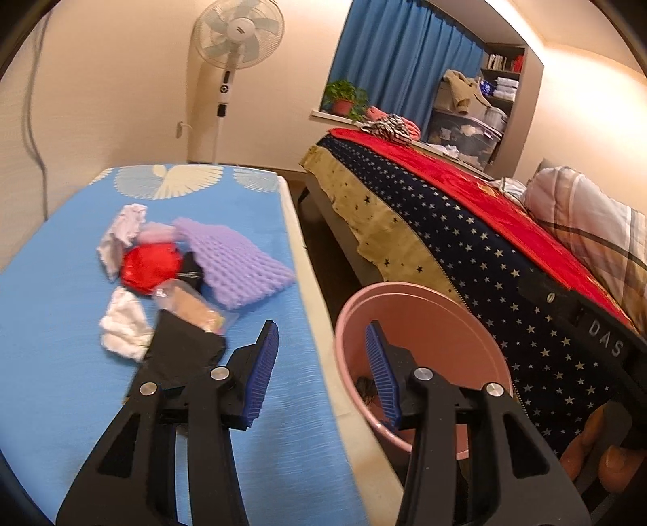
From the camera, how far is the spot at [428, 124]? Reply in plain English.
Close to 215 cm.
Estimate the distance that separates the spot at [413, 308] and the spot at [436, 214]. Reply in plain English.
It's about 18 cm.
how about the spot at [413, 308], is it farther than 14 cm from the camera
Yes
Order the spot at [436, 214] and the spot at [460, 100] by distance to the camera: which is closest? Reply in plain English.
The spot at [436, 214] is the nearer one.
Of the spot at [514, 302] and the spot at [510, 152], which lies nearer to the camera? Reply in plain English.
The spot at [514, 302] is closest.
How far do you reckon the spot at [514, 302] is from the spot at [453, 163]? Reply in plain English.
Roughly 201 cm.
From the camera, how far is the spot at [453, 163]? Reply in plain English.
Around 183 cm.
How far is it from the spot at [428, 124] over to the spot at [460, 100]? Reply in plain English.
Roughly 53 cm in a straight line.
